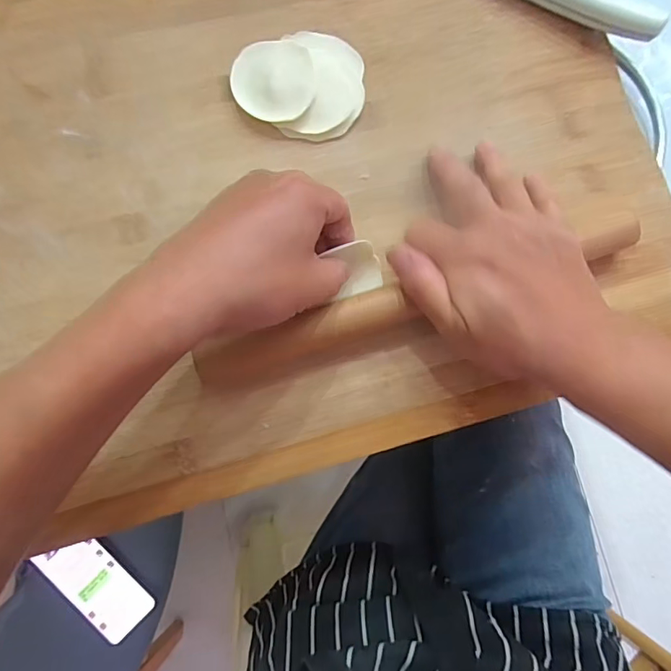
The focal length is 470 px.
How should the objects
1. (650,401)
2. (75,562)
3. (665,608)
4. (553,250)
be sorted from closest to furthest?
(650,401) < (553,250) < (75,562) < (665,608)

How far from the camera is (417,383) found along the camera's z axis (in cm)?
30.9

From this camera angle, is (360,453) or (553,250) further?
(360,453)

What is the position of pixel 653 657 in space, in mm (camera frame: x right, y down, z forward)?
(482, 488, 709)

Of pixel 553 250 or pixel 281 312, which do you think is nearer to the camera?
pixel 281 312

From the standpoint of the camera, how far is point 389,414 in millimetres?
305

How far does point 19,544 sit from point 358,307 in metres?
0.207

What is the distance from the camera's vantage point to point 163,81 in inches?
13.15

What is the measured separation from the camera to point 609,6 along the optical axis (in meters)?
0.338

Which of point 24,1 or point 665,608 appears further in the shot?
point 665,608

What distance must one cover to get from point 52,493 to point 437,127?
0.323 m

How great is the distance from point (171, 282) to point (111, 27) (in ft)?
0.819

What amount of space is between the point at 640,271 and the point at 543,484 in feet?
0.669

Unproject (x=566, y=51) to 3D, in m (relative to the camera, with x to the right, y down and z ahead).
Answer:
(0.175, -0.215, 0.355)

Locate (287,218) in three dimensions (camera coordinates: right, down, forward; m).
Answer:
(-0.024, -0.058, 0.231)

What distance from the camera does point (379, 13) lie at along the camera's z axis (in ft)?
1.128

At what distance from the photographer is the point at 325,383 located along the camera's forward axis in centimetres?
30.3

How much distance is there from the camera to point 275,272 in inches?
8.82

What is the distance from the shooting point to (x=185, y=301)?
20.4 centimetres

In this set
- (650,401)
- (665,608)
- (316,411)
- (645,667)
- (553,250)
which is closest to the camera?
(650,401)

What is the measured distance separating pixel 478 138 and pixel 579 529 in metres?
0.351

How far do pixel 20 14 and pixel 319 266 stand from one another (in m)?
0.295

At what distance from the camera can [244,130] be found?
33.4cm
